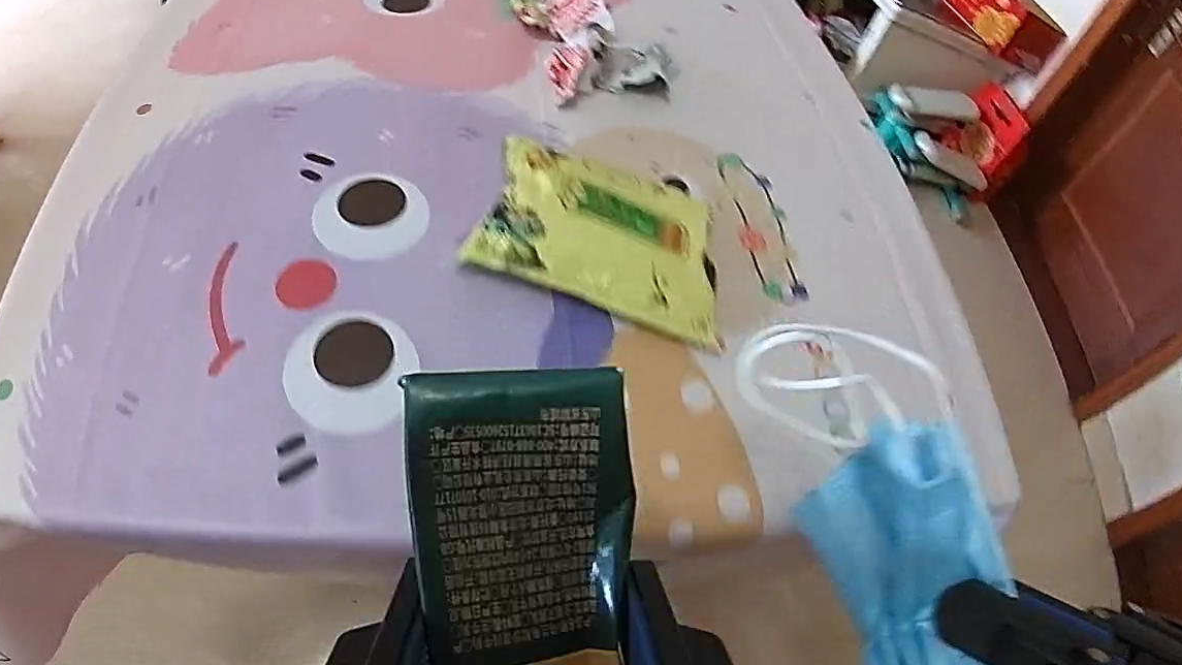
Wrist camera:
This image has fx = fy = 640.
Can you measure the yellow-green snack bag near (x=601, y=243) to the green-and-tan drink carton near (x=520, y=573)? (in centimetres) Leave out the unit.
26.7

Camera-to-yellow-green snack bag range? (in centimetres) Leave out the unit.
33.7

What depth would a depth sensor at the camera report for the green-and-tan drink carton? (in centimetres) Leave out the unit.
10.2

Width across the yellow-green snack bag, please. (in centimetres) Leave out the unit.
12.9

